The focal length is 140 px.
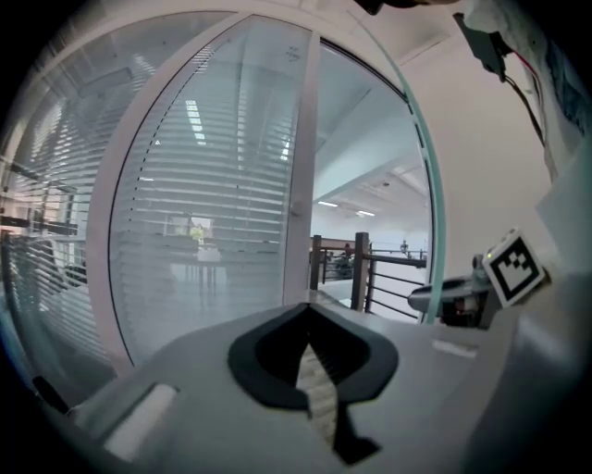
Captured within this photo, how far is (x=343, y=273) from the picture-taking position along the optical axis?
3820 millimetres

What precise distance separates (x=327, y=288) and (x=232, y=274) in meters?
2.943

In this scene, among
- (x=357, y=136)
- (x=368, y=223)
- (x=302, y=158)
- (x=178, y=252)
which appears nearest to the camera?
(x=178, y=252)

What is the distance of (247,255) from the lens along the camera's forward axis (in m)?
0.250

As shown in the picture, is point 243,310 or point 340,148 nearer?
point 243,310

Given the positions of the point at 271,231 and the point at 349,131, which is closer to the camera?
the point at 271,231

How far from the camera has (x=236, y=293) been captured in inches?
9.36

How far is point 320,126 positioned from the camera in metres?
2.311

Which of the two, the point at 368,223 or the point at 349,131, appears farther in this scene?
the point at 368,223

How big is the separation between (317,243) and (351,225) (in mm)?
2336

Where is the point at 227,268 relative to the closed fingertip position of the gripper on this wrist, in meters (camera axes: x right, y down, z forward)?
(-0.145, 0.008, 0.124)

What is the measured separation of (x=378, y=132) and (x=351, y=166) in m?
0.642

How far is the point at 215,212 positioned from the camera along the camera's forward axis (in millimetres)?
229

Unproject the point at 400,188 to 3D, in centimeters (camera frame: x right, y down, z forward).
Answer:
(269.6, -127.5, 326.1)

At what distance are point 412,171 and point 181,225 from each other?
3.894 metres

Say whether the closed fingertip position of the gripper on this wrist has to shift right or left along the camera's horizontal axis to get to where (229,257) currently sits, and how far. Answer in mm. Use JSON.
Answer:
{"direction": "left", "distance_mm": 140}

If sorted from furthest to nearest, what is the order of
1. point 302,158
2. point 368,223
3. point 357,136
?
point 368,223
point 357,136
point 302,158

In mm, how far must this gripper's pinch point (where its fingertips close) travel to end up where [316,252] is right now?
2784

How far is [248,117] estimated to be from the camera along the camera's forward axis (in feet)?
0.813

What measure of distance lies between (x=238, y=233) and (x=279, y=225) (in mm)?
81

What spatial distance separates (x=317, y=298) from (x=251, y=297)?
2.418 meters

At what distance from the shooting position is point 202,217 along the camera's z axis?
0.219m

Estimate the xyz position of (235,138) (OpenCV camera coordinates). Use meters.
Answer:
(-0.138, -0.201, 0.240)

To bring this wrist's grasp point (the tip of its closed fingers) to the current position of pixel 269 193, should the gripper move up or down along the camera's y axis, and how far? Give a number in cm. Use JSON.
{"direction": "up", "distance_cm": 13.5}

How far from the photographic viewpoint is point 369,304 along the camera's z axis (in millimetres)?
1532

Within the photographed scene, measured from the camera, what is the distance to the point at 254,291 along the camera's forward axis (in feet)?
0.824

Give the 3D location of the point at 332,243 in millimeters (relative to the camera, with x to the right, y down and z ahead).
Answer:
(946, 283, 4208)
